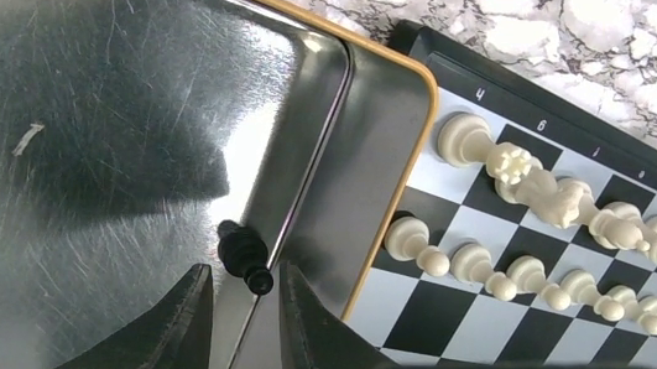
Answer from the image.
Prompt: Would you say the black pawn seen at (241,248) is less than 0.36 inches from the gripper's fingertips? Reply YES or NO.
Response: NO.

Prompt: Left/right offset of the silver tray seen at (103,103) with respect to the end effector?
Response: 1.6 inches to the left.

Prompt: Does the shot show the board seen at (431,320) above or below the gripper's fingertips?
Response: The board seen at (431,320) appears below the gripper's fingertips in the shot.

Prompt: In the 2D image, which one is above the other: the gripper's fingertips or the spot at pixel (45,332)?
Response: The gripper's fingertips appear above the spot at pixel (45,332) in the 2D image.

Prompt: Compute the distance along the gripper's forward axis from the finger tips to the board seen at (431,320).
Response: 0.8 inches ahead.

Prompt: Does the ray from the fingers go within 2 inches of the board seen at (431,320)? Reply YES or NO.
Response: NO.

